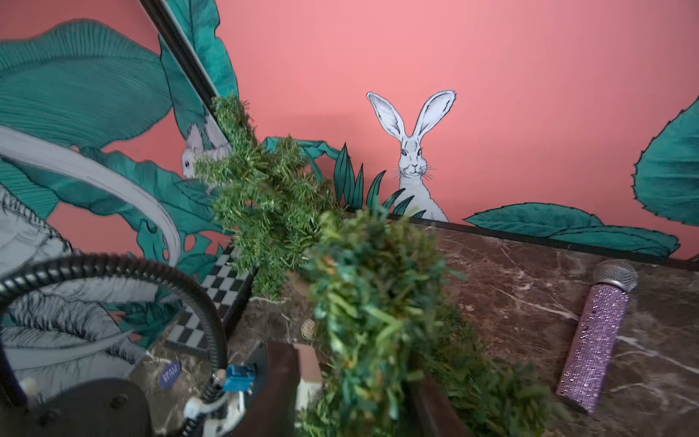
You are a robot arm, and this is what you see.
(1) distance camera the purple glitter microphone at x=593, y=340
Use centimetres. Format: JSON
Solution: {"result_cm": 34.8}
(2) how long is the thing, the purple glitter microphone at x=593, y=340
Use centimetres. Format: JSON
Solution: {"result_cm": 23.3}
